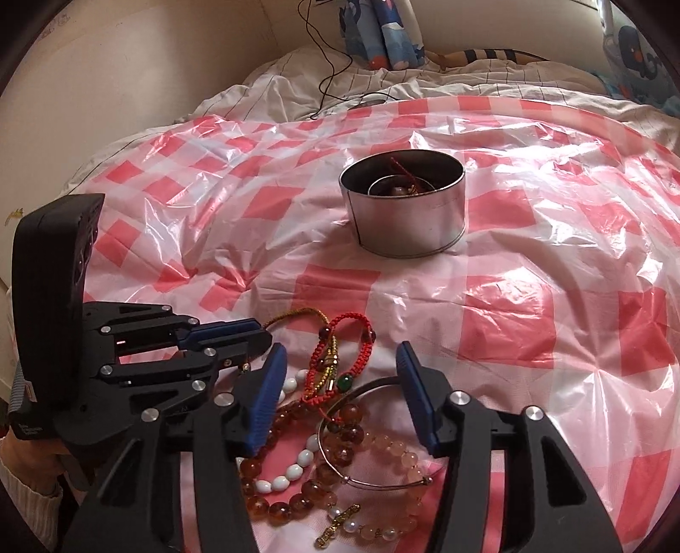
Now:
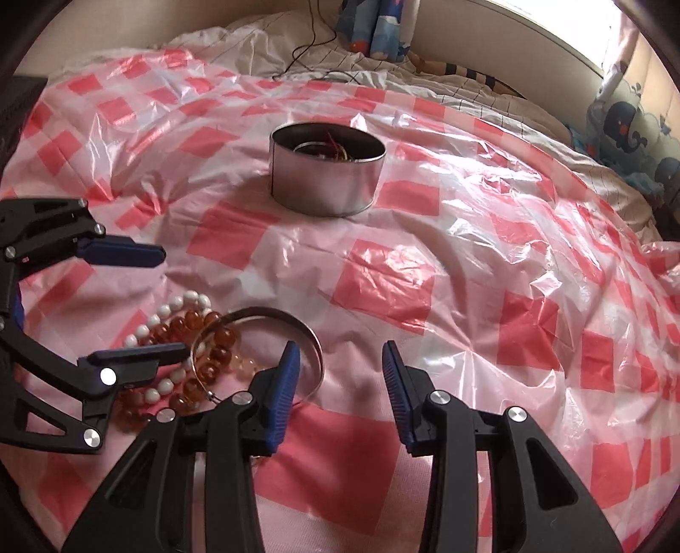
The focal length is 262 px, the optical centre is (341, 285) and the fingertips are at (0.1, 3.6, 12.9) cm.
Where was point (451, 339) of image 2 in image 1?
[579, 363]
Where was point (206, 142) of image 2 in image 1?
[271, 202]
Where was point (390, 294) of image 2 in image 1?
[516, 333]
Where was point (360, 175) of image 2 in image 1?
[448, 202]
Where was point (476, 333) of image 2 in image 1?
[599, 347]
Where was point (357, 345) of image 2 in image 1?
[493, 398]
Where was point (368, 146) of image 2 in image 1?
[446, 167]
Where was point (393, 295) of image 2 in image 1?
[518, 333]
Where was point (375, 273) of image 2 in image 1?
[496, 313]
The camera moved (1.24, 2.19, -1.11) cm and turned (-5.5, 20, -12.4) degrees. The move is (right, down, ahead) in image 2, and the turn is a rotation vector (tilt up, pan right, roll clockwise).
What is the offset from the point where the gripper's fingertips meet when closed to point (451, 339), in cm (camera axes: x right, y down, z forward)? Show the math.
In image 1: (579, 363)
Lens distortion: too large to triangulate
Depth by eye ≈ 14.6 cm
Right of the camera ≈ 6.7 cm
Down from the camera ≈ 3.2 cm
Offset = (right, down, depth) - fingertips = (6.7, 3.2, 14.6) - (0.1, 3.6, 12.9) = (6.6, -0.4, 1.7) cm
Is that point where the fingertips would close? no
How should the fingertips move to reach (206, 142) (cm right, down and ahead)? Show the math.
In image 1: (271, 202)
Lens distortion: too large to triangulate
Depth by eye ≈ 22.6 cm
Right of the camera ≈ -14.6 cm
Down from the camera ≈ -15.6 cm
Offset = (right, down, depth) - fingertips = (-14.6, -15.6, 22.6) - (0.1, 3.6, 12.9) = (-14.7, -19.2, 9.7) cm
Is that point where the fingertips would close? no
